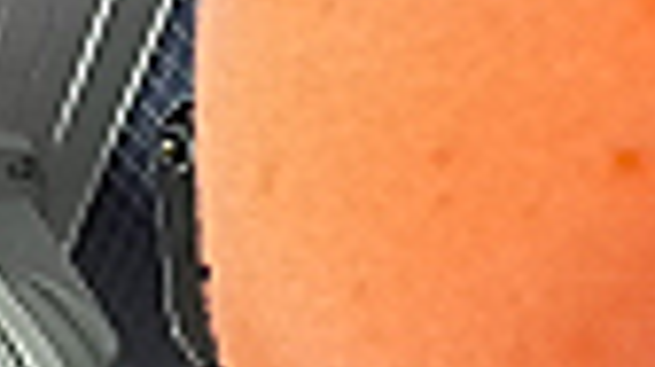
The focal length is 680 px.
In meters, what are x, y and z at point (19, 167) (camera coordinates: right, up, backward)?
(-0.550, 0.026, -1.269)

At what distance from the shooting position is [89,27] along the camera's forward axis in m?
1.276

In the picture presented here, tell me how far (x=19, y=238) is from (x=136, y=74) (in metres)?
0.362

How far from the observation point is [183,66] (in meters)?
1.229

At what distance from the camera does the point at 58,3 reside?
1.219m

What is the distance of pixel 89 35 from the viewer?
1.282 metres

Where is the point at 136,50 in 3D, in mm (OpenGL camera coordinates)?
(-354, 246, -1316)

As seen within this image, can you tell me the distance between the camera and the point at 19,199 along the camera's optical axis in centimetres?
129.2

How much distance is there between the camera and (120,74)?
132.9 cm

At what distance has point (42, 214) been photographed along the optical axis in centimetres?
135.7

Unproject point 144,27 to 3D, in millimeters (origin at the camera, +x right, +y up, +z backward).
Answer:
(-334, 286, -1299)

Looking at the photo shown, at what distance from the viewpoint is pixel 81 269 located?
4.819ft

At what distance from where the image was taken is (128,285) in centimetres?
139.2
